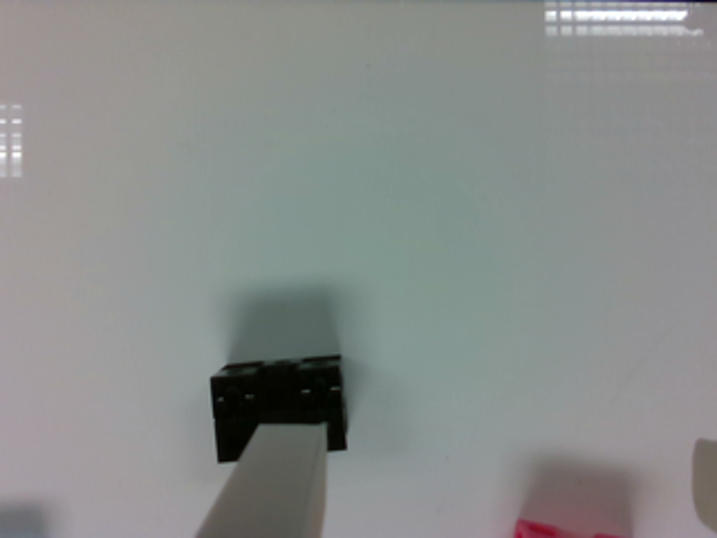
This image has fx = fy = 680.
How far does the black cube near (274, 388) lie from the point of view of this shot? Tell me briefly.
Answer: The black cube near (274, 388) sits about 30.7 cm away.
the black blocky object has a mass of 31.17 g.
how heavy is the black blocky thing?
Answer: it has a mass of 31.17 g.
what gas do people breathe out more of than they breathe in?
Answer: people breathe out more carbon dioxide than they breathe in.
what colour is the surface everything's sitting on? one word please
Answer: white
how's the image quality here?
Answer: a bit blurry and grainy
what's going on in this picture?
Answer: a pale gripper finger reaches in from the bottom edge near a black blocky object on a plain white surface, with a bit of something pinkish-red at the lower edge.
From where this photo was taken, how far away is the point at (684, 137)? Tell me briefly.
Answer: 34.0 cm, roughly.
